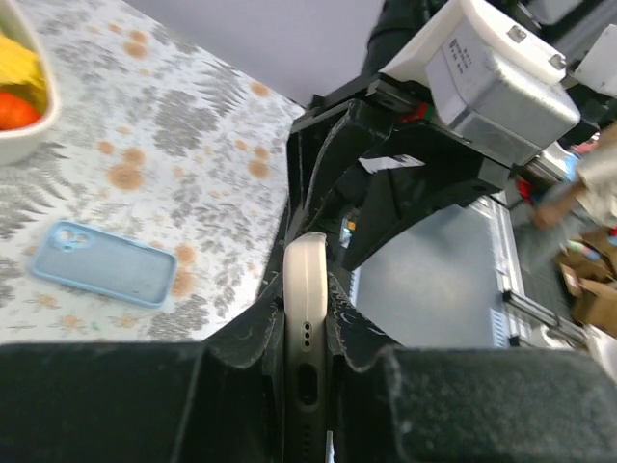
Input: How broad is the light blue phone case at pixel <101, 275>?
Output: Around 79 mm across.
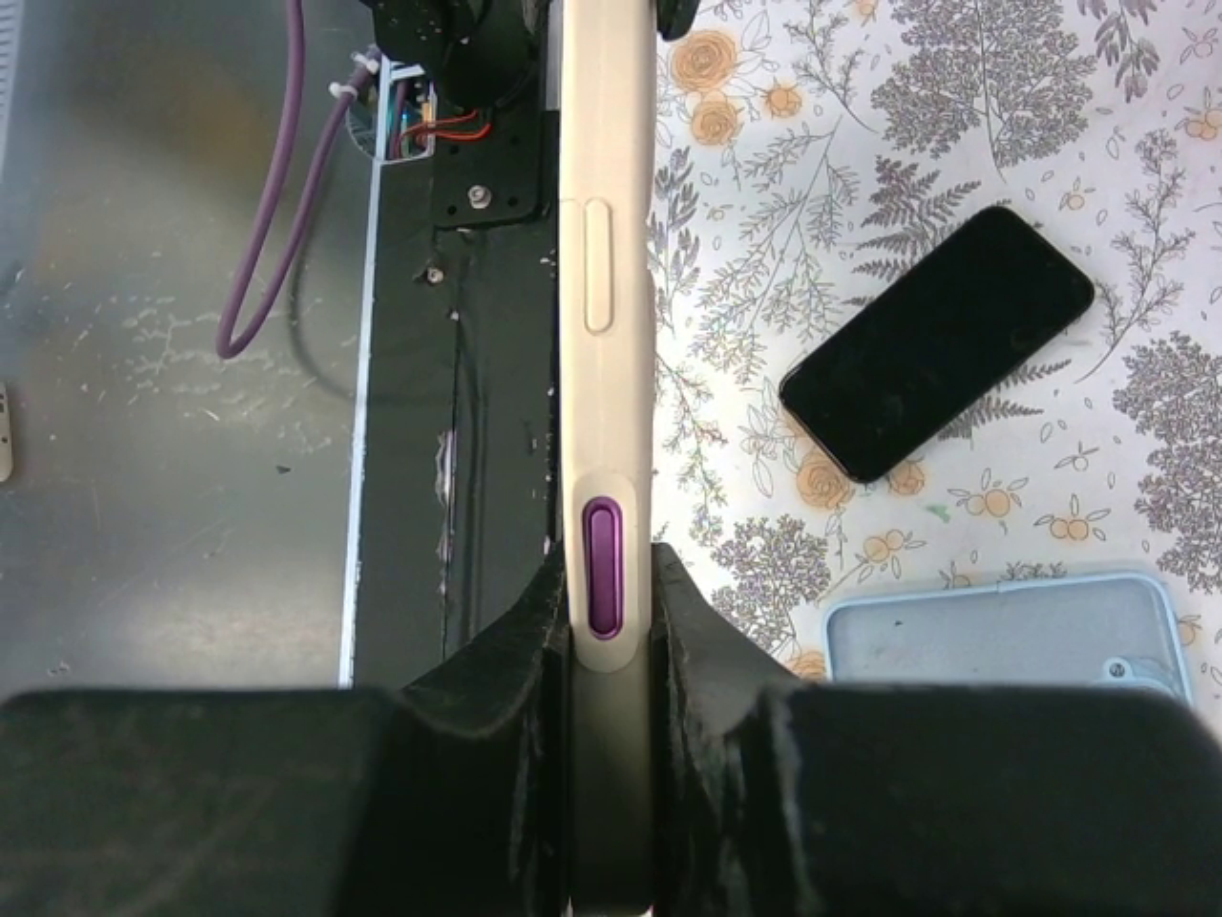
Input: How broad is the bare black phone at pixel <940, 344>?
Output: Around 71 mm across.
